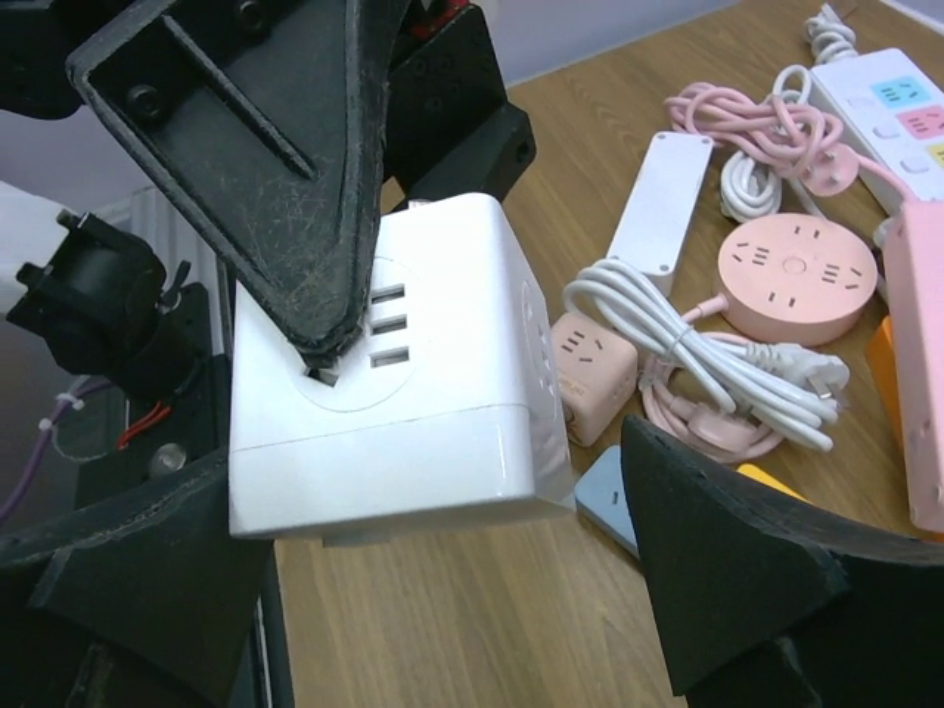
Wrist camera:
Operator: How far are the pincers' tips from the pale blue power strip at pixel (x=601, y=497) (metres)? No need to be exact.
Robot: 0.21 metres, roughly.
